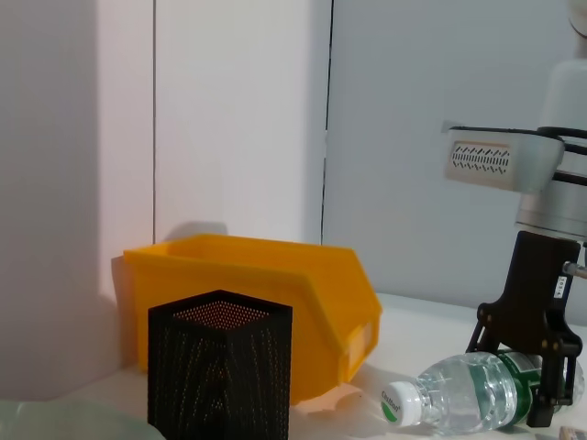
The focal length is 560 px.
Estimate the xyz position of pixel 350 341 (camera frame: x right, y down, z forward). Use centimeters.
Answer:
(5.5, 10.3, 48.4)

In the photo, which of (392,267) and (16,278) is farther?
(392,267)

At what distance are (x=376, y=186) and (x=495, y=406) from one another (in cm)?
49.4

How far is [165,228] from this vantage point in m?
0.588

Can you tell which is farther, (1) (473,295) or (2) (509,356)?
(1) (473,295)

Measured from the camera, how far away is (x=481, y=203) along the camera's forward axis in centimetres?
81.3

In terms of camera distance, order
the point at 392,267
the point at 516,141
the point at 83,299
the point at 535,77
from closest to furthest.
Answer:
the point at 516,141, the point at 83,299, the point at 535,77, the point at 392,267

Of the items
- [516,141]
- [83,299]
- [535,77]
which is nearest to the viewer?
[516,141]

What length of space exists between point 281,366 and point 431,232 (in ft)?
1.707

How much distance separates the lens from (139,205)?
552mm

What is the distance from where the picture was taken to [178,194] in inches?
23.73

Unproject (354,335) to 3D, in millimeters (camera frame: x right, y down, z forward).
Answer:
(59, 101, 495)

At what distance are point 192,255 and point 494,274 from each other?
0.455 m

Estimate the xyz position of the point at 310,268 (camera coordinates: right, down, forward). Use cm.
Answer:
(2.4, 4.8, 58.6)

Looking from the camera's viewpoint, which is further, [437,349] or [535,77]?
[535,77]

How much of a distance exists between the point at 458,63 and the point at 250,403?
24.66 inches

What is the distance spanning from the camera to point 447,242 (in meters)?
0.840

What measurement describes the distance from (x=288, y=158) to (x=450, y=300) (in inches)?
12.78

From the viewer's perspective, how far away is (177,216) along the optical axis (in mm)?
605

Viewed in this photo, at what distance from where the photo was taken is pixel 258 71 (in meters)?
0.717

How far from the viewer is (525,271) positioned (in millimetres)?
463

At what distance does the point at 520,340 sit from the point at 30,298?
0.398 metres

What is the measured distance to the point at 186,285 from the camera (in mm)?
499
